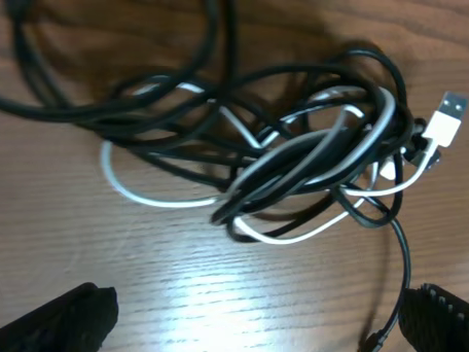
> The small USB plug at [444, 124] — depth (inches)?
Its depth is about 6.7 in.
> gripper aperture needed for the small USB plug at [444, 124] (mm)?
14 mm or so.
